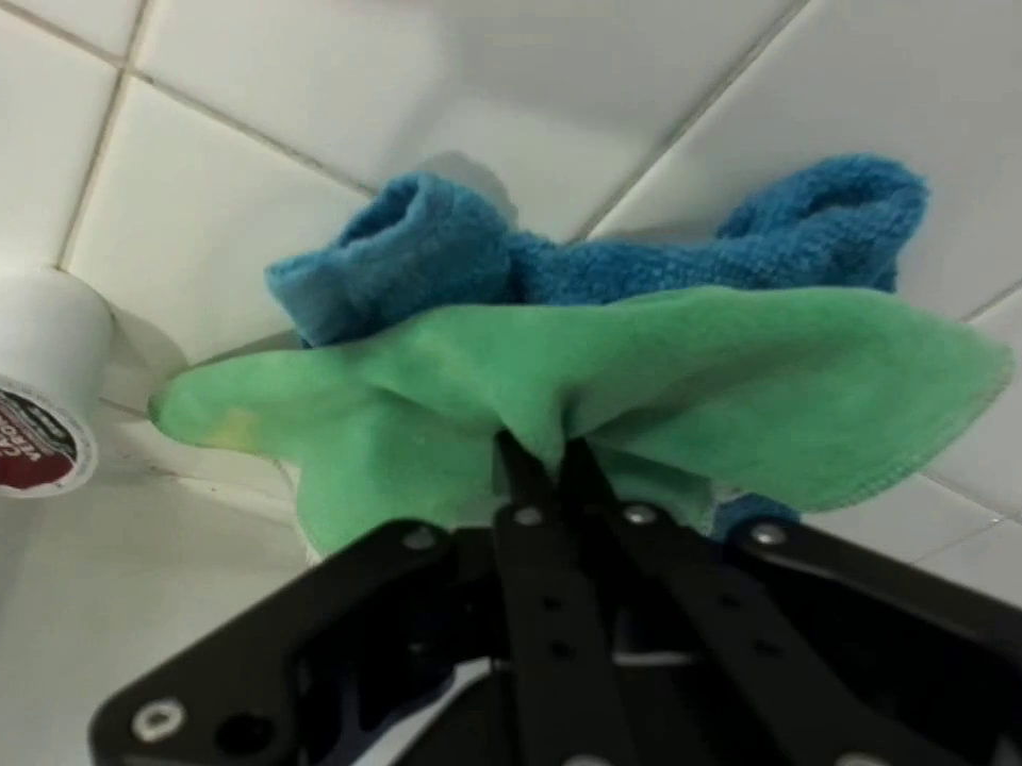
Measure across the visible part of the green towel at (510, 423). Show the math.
Real size ≈ 19.1 cm
Edge pixels: (206, 446), (1004, 386)
Size in the image = √((1004 - 206)² + (446 - 386)²) = 800 px
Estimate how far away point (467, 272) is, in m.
0.184
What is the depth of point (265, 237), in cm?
19.7
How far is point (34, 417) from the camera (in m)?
0.181
